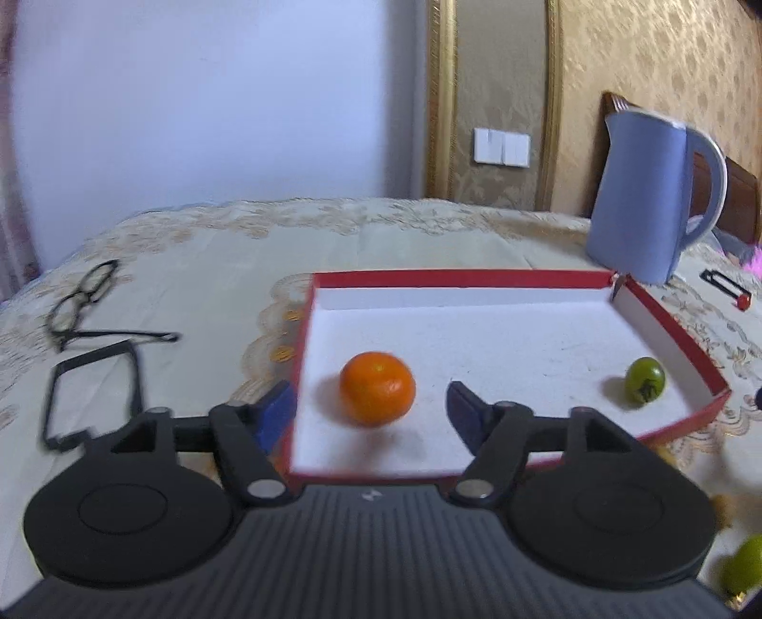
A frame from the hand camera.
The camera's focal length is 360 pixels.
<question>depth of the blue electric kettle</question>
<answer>34.2 cm.</answer>
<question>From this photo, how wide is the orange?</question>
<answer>4.2 cm.</answer>
